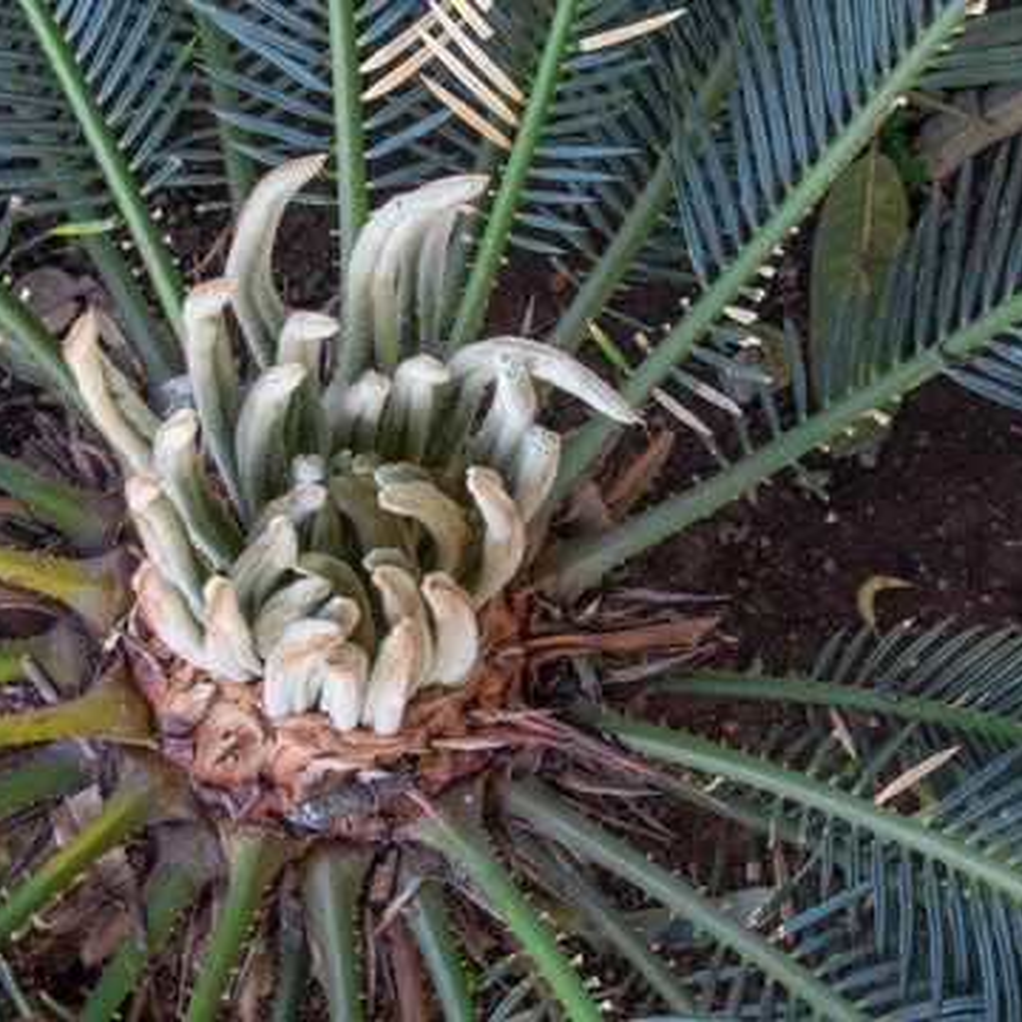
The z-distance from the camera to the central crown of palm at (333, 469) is 1.189 m.
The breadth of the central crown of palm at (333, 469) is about 0.254 m.
